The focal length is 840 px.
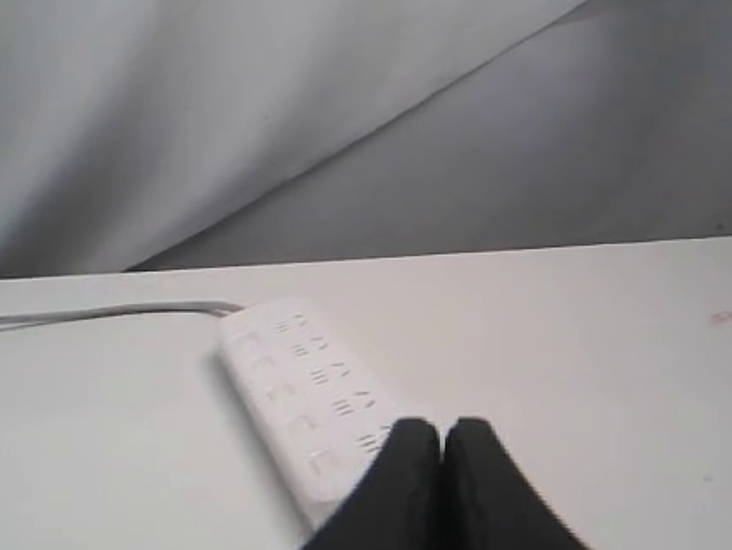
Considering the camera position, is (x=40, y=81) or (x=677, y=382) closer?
(x=677, y=382)

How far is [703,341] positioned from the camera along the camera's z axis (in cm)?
53.2

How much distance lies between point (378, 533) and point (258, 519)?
15.09 inches

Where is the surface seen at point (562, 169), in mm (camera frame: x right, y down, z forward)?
(225, -121, 958)

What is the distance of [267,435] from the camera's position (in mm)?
479

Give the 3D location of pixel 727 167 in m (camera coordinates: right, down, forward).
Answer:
(0.402, -0.120, 0.919)

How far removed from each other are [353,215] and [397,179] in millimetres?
75

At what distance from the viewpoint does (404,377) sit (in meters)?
0.56

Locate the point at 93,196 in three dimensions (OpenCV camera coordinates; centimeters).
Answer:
(-33.6, -9.7, 108.7)

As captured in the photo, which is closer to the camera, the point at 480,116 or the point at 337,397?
the point at 337,397

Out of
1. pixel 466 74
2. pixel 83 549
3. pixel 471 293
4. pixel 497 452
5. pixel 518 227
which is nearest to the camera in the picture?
pixel 497 452

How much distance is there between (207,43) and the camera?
3.155ft

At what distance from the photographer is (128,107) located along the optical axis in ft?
3.33

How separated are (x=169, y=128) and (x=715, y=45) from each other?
0.62 m

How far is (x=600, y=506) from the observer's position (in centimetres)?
41.2

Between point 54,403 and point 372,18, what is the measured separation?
525mm

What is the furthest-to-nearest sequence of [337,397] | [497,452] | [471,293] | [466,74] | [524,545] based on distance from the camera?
[466,74], [471,293], [337,397], [497,452], [524,545]

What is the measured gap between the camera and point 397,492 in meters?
0.09

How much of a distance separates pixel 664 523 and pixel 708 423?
3.40 inches

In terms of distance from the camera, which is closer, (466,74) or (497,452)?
(497,452)

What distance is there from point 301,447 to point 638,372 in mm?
214

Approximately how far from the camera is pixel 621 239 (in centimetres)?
98.7

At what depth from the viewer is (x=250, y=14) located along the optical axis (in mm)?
937
